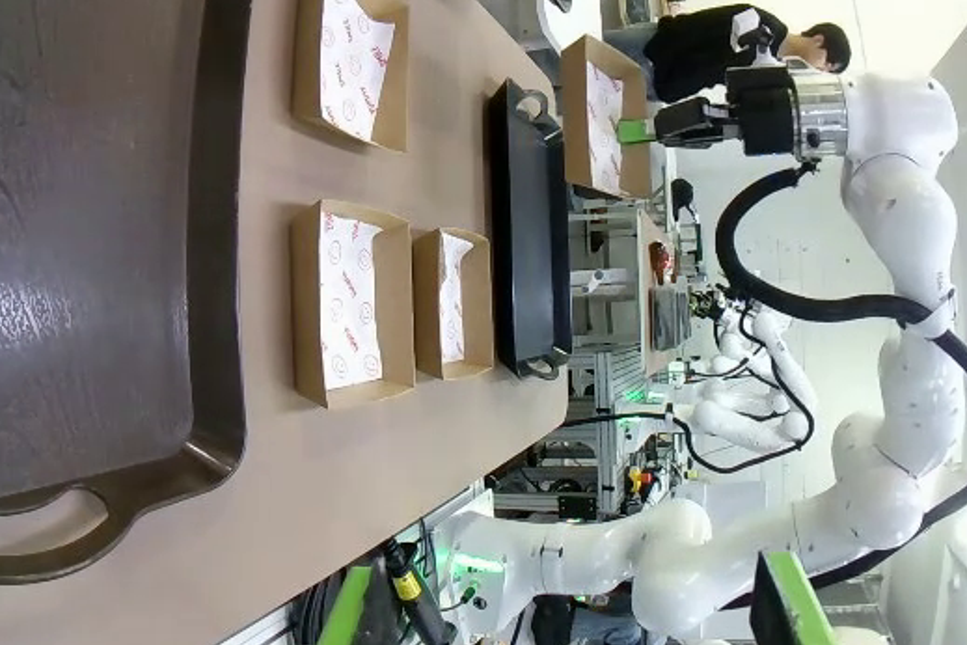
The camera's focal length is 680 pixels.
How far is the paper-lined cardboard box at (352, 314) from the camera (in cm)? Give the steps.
Real span ≈ 15.7 cm
Opposite edges: (349, 203), (355, 404)
Span in the image = √((355 - 349)² + (404 - 203)²) = 201 px
Distance = focal length · real span / span in the image = 680 · 15.7 / 201 = 53.1 cm
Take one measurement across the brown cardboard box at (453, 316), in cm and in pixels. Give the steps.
Real span ≈ 15.3 cm
Opposite edges: (453, 228), (453, 377)
Span in the image = 377 - 228 = 149 px
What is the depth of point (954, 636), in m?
3.312
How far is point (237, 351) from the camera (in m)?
0.347
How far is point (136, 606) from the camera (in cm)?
28.8
